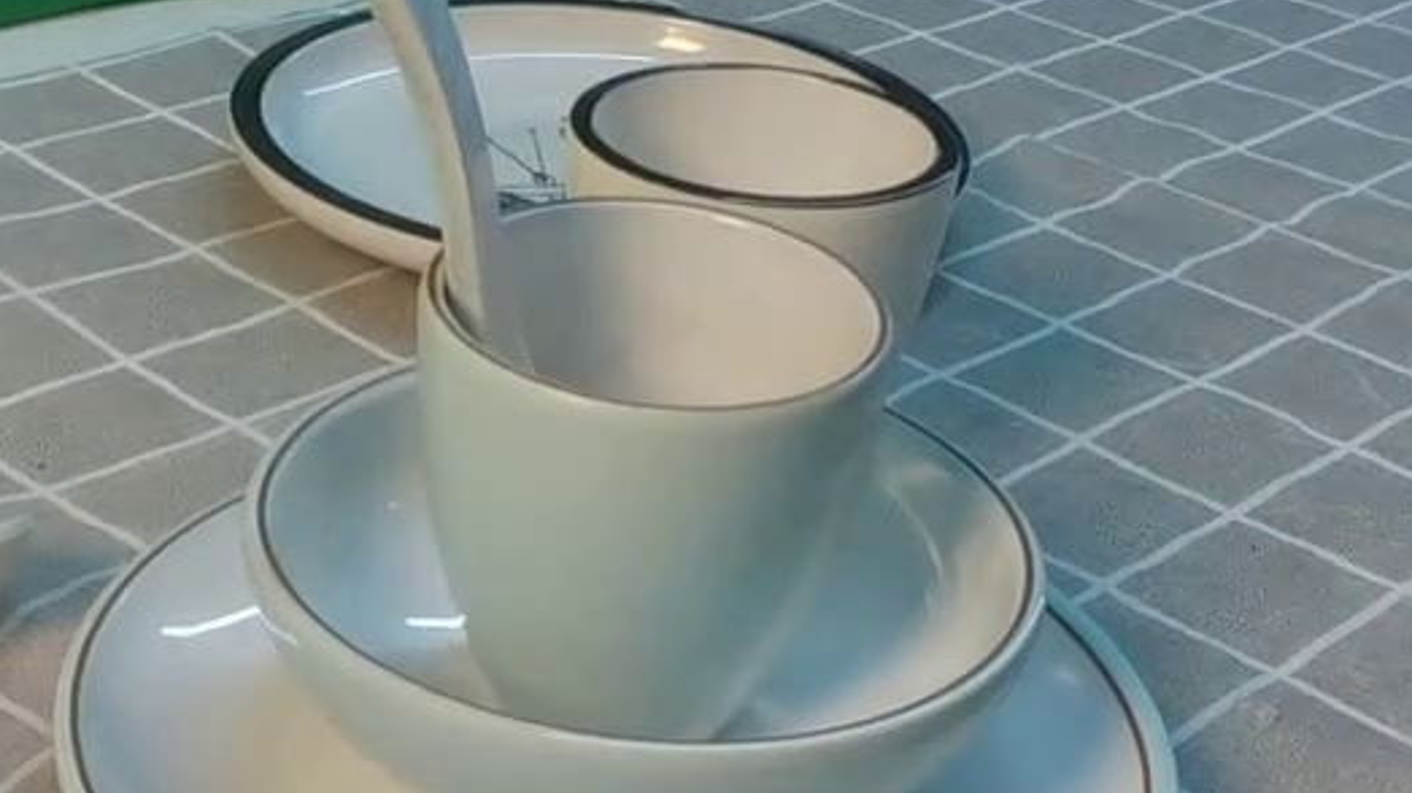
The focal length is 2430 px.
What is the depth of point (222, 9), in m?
0.750
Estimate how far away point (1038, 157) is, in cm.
69.9
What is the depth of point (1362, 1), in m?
0.860
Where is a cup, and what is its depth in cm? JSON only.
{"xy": [641, 470], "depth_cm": 35.0}
